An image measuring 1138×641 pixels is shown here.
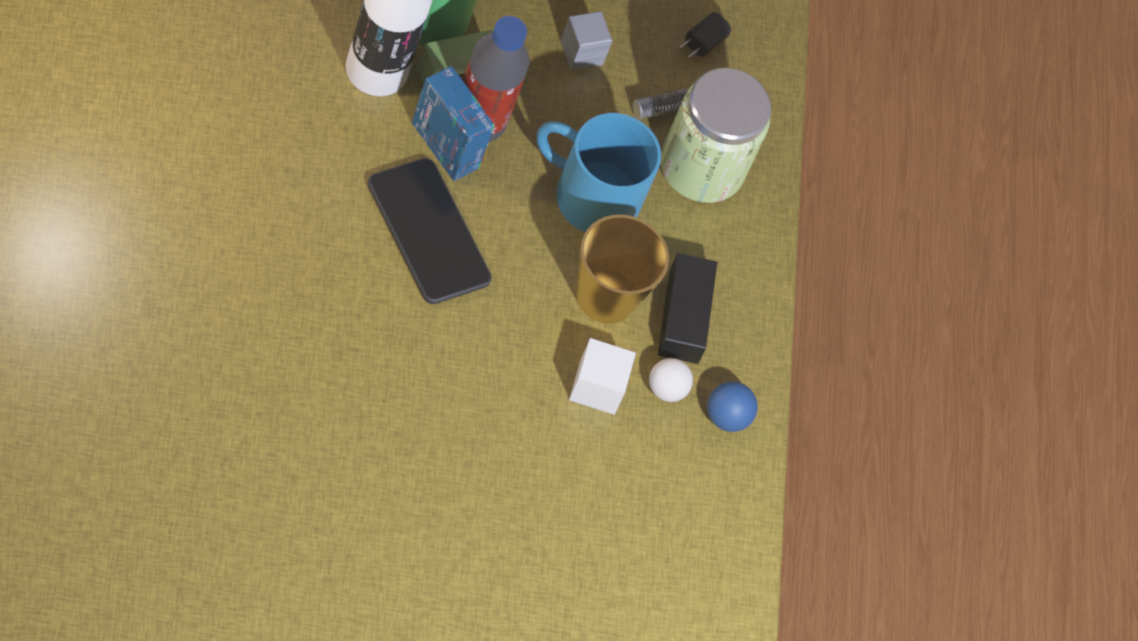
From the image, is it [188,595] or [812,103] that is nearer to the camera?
[188,595]

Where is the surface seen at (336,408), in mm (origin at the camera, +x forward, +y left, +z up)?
(3651, 210, -80)

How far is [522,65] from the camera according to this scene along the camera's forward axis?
371.8 cm

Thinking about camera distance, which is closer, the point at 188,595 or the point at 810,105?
the point at 188,595

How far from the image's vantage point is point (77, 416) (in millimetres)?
3597

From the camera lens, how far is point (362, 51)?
3.765 metres

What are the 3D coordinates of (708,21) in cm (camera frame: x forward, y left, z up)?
(389.9, -13.4, 28.8)

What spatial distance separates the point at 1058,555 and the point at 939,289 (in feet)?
1.163

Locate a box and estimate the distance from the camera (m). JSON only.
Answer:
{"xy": [688, 308], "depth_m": 3.734}

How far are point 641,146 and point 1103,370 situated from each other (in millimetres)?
1129

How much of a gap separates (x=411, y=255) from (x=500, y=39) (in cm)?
21.9

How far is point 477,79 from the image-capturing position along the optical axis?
146.83 inches

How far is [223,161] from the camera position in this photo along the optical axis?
3748 millimetres

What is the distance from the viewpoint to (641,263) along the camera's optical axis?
3.743 metres

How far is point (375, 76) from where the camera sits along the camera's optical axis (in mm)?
3786

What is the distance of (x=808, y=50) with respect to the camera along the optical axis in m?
4.859

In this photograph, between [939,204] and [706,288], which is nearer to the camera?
[706,288]

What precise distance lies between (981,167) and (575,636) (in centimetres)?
140.7
